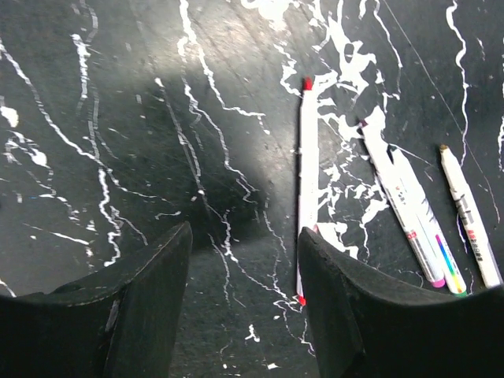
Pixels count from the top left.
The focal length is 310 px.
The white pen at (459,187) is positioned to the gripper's right.
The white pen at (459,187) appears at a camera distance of 7 inches.
